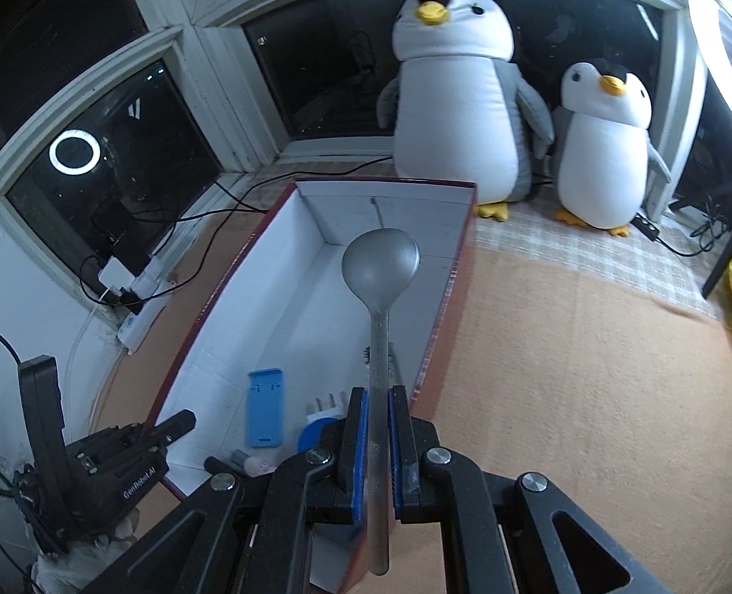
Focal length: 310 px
Q: How far away from the viewer does the spot at x=345, y=286 sit? A rough figure will do.
A: The estimated depth of the spot at x=345, y=286 from the camera is 0.34 m.
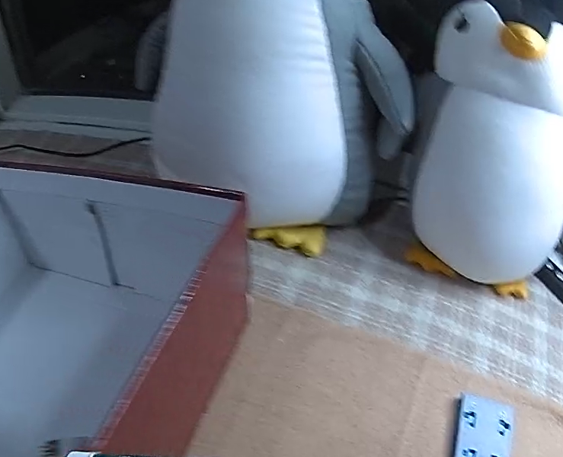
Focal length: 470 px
Q: How far away from the viewer does the spot at x=21, y=455 sit? A rough figure will do.
A: The estimated depth of the spot at x=21, y=455 from the camera is 0.22 m.
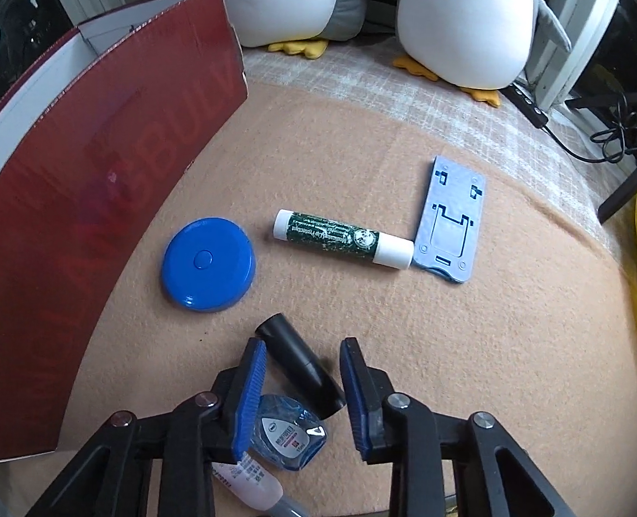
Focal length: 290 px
Q: How far away from the viewer does the spot at x=462, y=170 sit? A rough figure will do.
A: The estimated depth of the spot at x=462, y=170 from the camera is 0.16 m.
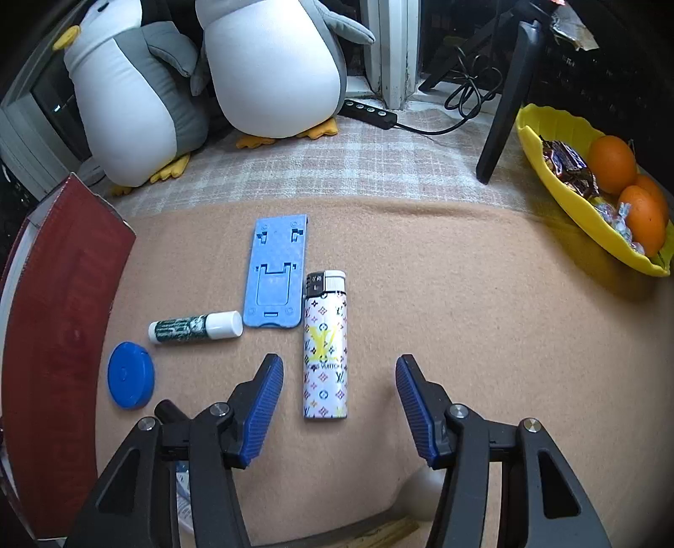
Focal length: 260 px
Q: How far away from the viewer does the spot at x=351, y=472 sit? A rough figure will do.
A: The estimated depth of the spot at x=351, y=472 from the camera is 0.11 m.
